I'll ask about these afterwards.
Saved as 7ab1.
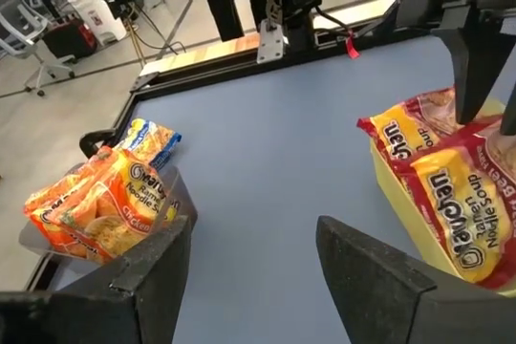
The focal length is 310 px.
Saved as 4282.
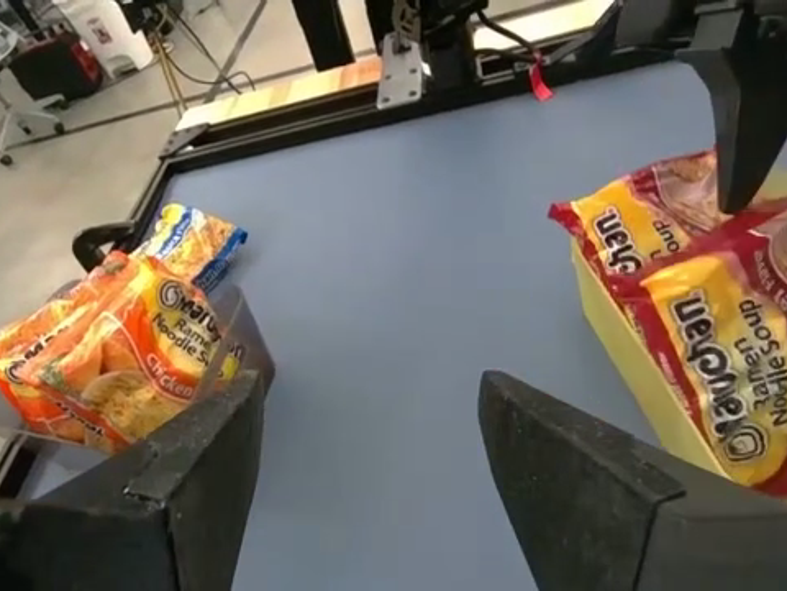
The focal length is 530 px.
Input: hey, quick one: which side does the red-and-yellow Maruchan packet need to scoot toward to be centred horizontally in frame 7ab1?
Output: Left
